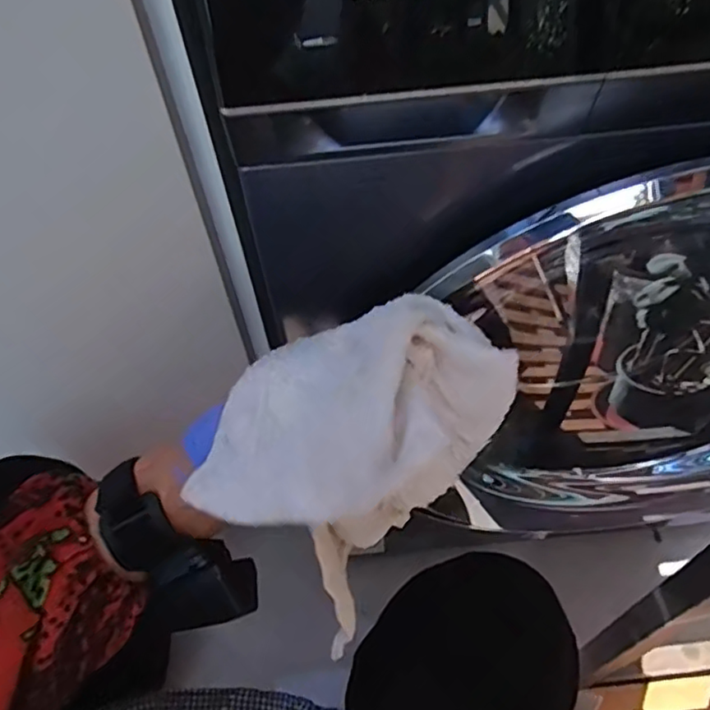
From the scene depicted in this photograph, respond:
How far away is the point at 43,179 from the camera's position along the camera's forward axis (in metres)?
0.627

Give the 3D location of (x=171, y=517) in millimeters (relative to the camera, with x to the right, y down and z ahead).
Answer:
(-98, 86, 321)

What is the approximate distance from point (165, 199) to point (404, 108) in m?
0.526

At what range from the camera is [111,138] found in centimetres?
64.7

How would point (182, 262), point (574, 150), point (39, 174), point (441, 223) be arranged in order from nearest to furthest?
point (574, 150) < point (441, 223) < point (39, 174) < point (182, 262)

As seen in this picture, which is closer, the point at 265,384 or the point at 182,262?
the point at 265,384

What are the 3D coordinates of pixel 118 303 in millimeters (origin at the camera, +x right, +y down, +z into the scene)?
(-334, -73, 852)

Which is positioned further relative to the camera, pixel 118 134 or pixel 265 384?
pixel 118 134

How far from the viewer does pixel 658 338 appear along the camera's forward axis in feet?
2.096

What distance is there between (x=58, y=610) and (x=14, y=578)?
2.7 centimetres

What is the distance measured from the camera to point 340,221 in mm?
401

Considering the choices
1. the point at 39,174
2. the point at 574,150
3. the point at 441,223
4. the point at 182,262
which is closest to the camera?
the point at 574,150

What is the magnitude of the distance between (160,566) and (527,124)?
0.323m

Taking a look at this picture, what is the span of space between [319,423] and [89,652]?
0.598ft

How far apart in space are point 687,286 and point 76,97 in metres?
0.627

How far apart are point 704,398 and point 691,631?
0.807 ft

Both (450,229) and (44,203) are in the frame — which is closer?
(450,229)

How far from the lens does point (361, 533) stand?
342mm

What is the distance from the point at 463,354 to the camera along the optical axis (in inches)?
12.22

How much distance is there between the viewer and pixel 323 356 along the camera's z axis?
0.310 metres

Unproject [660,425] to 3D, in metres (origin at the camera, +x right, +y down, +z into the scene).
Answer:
(0.350, 0.081, 0.692)

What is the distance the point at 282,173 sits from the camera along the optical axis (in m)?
0.353

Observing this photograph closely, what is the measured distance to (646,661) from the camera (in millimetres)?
613
